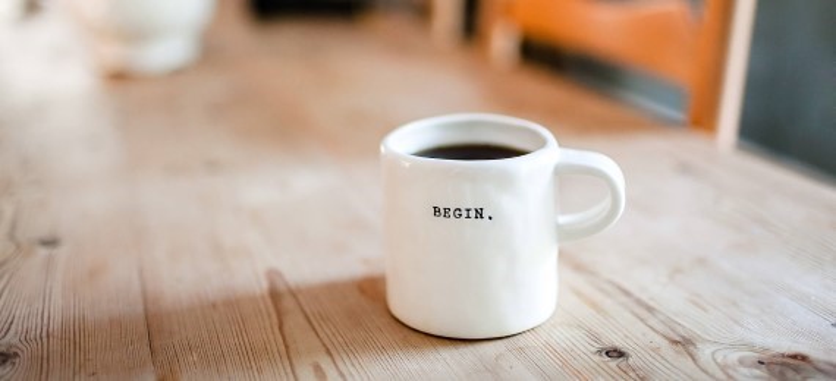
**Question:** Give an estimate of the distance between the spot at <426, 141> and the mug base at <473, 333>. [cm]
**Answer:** 10.4

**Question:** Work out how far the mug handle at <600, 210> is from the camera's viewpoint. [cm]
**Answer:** 65.7

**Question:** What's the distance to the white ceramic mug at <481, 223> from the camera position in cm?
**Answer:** 62.4

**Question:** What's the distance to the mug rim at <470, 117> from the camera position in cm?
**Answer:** 68.5

